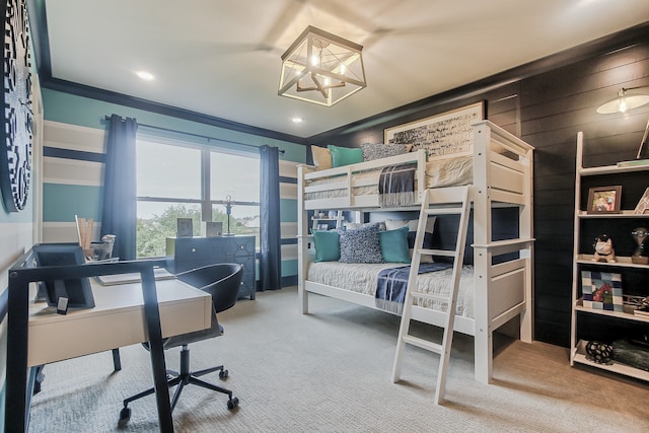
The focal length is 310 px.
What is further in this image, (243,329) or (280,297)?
(280,297)

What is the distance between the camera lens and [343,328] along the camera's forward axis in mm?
3051

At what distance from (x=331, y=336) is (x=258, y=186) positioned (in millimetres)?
2766

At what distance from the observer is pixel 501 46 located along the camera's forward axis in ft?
8.14

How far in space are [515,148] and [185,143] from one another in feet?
12.5

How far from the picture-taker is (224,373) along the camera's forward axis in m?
2.08

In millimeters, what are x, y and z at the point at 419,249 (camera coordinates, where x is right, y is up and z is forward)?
(681, -240, 2197)

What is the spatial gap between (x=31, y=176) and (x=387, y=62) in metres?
2.86

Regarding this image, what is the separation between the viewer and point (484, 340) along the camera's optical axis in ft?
6.63

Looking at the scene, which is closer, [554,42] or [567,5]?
[567,5]

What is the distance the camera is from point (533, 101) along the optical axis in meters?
2.77

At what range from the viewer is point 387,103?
3.73 meters

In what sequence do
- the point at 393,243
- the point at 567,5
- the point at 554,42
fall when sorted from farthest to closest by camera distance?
the point at 393,243 > the point at 554,42 > the point at 567,5

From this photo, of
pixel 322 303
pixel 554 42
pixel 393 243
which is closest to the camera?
pixel 554 42

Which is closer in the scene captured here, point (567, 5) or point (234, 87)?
point (567, 5)

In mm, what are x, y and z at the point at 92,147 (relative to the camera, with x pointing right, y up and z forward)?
(-2515, 748, 3322)

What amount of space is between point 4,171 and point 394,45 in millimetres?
2499

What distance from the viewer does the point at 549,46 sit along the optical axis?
8.14 feet

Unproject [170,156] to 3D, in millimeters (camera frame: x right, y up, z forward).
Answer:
(-2013, 784, 4012)

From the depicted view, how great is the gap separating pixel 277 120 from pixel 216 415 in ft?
11.8

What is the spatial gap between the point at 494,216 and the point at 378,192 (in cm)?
127

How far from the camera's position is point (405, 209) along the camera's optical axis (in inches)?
144

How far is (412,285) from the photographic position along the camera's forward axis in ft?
7.23
